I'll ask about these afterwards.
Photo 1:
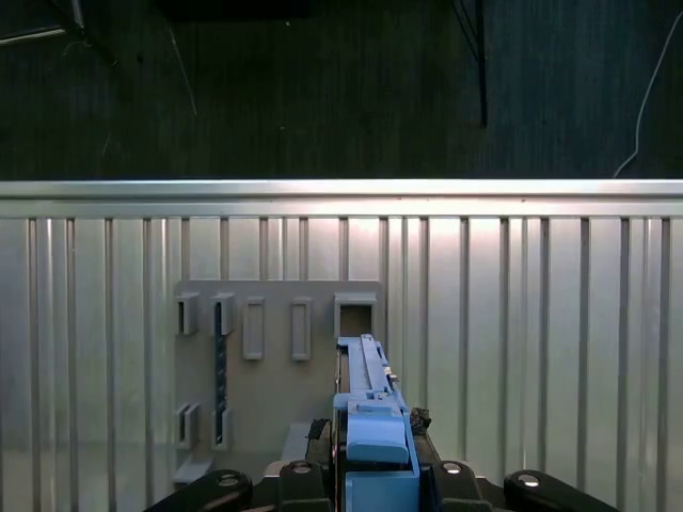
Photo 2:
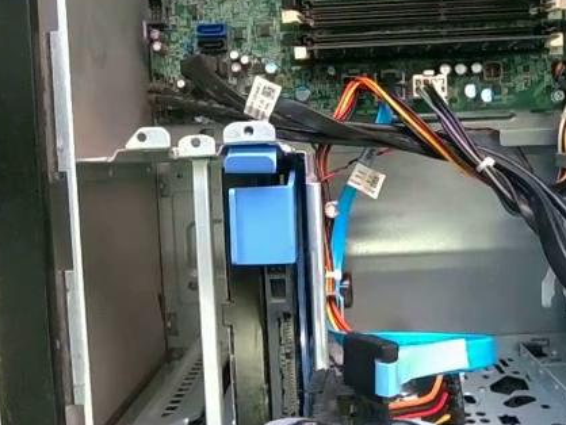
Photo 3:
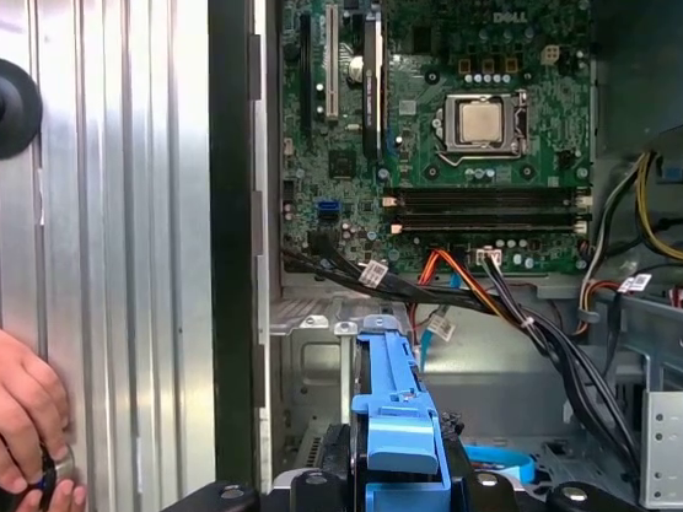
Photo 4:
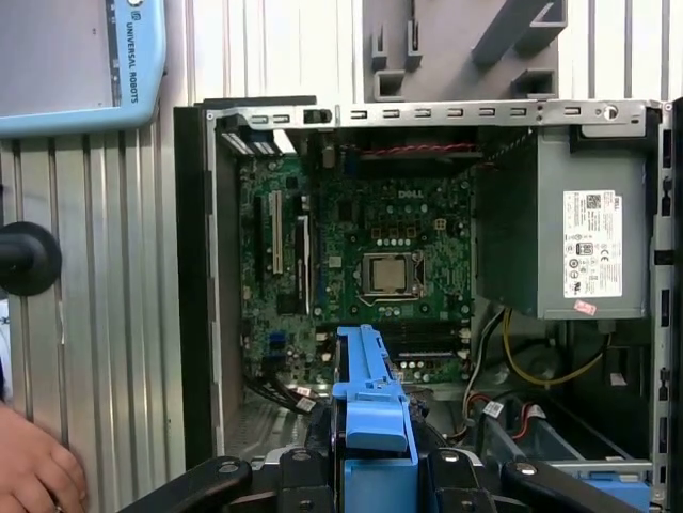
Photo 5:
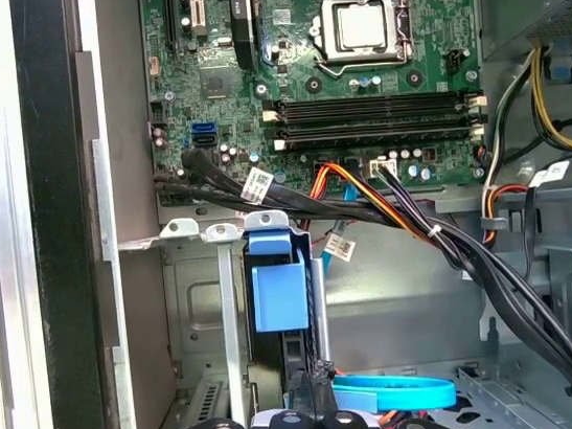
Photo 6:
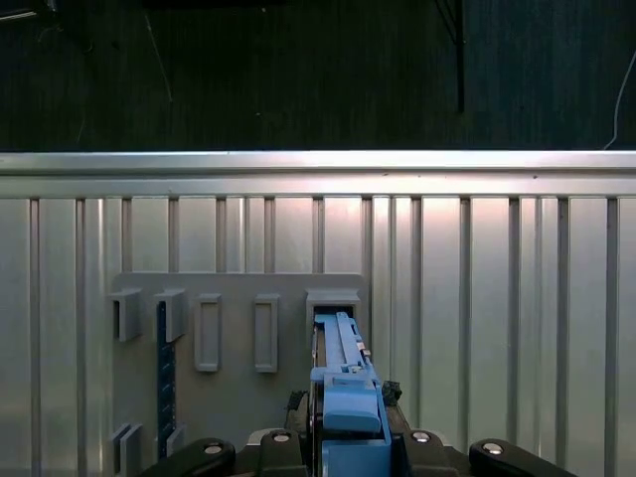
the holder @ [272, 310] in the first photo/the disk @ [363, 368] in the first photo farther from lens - the holder
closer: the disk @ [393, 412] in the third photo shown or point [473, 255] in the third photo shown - the disk @ [393, 412] in the third photo shown
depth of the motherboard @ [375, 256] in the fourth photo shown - 44.4 centimeters
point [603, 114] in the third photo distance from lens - 36.8 centimeters
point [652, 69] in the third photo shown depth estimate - 30.0 centimeters
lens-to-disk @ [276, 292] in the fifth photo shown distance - 16.4 centimeters
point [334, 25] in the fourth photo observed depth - 45.4 centimeters
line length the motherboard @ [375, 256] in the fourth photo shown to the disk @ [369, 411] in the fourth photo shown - 31.8 centimeters
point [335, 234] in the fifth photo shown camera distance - 26.9 centimeters
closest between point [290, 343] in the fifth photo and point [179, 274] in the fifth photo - point [290, 343] in the fifth photo
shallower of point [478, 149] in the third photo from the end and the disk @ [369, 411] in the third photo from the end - the disk @ [369, 411] in the third photo from the end
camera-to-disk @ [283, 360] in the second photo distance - 19.2 centimeters
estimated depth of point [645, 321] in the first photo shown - 41.4 centimeters
